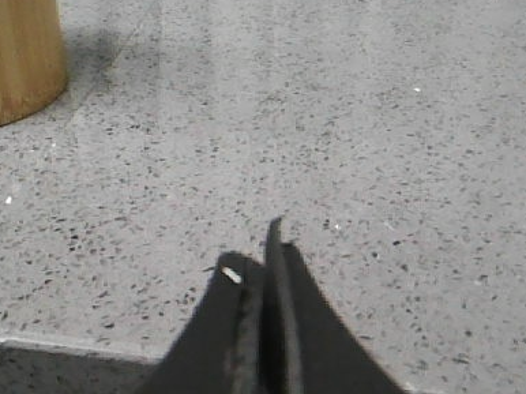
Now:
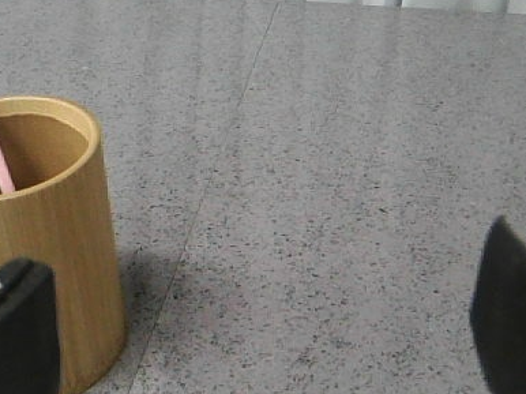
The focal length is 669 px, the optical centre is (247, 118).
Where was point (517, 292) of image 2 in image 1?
on the gripper
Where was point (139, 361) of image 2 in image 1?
[82, 101]
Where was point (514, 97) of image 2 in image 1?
out of view
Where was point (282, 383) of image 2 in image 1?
[249, 115]
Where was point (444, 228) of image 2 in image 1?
[431, 11]
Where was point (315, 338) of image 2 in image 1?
[287, 84]
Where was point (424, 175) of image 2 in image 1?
out of view
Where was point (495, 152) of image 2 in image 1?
out of view
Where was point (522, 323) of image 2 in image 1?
on the gripper
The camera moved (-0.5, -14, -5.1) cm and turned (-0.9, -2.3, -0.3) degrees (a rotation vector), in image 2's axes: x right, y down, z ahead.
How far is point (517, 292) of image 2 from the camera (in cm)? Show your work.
Match in image 1: it moves with the camera, so can't triangulate
Estimated depth ≈ 9.7 cm
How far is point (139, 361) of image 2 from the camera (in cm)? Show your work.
Match in image 1: (82, 101)
Lens distortion: small
With the camera's turn undone = (82, 101) rotated by (0.9, 2.3, 0.3) degrees = (110, 90)
Parallax in y = 90 - 361 = -271 px
Pixels from centre = 90 - 118 = -28 px
Depth = (focal length · move down - pixels from centre · move ahead) / parallax = (669 · (-14) - (-28) · (-5.1)) / (-271) = (-9366 - 142.8) / (-271) = -9508.8 / (-271) = 35.1 cm
